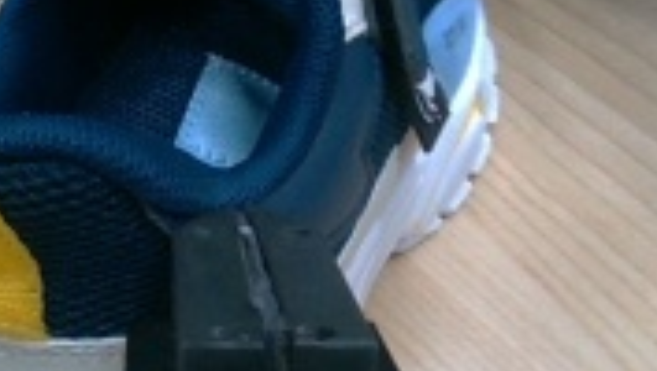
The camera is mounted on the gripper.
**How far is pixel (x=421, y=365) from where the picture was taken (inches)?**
7.2 in, roughly.

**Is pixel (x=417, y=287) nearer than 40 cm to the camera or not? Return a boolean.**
true

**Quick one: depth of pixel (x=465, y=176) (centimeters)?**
Somewhere near 21.3 cm.

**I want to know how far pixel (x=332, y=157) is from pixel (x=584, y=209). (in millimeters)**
About 108 mm.

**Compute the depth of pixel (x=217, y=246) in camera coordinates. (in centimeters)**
It's 9.5 cm away.

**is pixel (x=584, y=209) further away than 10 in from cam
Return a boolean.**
false

